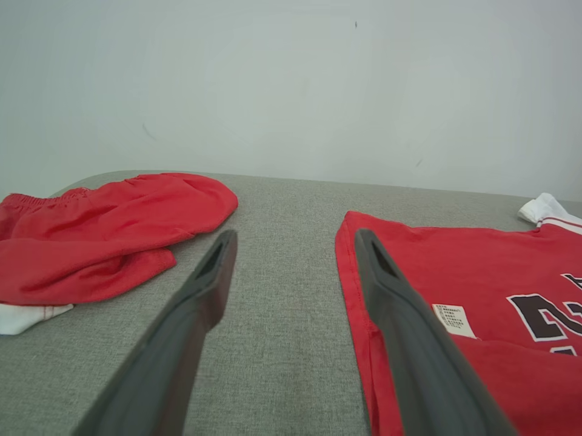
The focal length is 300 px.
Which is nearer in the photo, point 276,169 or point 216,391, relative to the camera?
point 216,391

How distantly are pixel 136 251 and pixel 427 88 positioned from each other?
1.890ft

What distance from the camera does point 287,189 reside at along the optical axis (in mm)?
420

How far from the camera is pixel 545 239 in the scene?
316 millimetres

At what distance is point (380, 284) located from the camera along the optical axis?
0.258 feet

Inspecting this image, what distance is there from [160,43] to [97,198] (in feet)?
1.238

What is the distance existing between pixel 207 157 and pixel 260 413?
54.9cm

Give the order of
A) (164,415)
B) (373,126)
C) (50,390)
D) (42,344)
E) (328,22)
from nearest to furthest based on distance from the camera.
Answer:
(164,415), (50,390), (42,344), (328,22), (373,126)

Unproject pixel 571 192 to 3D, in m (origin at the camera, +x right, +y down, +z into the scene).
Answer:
(0.652, -0.059, 0.644)

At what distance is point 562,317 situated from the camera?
0.742ft

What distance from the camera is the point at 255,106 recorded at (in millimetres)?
578

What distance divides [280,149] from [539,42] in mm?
520

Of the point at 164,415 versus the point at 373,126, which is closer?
the point at 164,415

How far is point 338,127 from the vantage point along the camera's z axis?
59.3cm

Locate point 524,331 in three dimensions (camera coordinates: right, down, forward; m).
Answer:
(0.181, 0.088, 0.213)

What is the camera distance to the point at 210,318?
0.263 feet

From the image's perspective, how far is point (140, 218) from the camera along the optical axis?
0.948 feet

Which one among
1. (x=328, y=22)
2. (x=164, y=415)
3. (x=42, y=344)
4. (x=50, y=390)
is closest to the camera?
(x=164, y=415)

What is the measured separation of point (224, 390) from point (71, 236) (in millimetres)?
216

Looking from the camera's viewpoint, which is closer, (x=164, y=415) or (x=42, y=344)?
(x=164, y=415)

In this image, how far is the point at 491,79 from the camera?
547 millimetres

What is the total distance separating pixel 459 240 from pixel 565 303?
10.5 centimetres

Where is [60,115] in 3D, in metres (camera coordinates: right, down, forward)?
(-0.477, -0.213, 0.588)
